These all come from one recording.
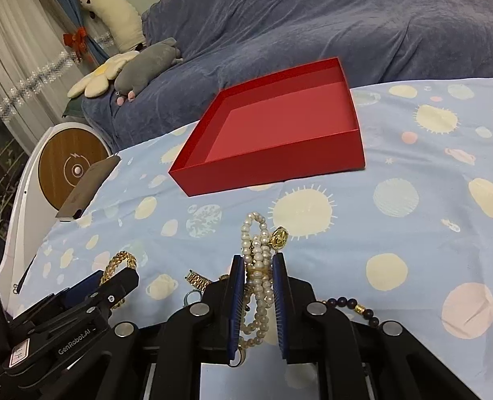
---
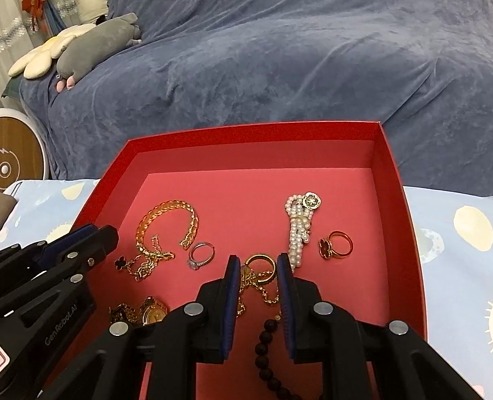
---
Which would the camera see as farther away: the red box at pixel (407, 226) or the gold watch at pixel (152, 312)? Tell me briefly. It would be the gold watch.
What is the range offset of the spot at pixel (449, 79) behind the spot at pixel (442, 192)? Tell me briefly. The spot at pixel (449, 79) is 21.7 cm farther back.
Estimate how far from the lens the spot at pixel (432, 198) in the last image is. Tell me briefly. 17.2 cm from the camera.
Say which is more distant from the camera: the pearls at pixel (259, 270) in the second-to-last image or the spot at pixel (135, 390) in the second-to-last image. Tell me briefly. I think the pearls at pixel (259, 270) in the second-to-last image.
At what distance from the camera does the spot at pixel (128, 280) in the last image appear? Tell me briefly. It's roughly 18.3 cm from the lens.
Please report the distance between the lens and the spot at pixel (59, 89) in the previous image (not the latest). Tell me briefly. It's 120.2 cm away.
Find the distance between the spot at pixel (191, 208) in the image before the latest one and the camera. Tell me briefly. Looks like 32.5 cm.
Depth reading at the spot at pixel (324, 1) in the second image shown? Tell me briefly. It's 62.1 cm away.
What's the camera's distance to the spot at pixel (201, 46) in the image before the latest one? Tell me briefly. I'd say 116.8 cm.
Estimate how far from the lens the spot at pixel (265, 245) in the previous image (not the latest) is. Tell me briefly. The depth is 13.3 cm.
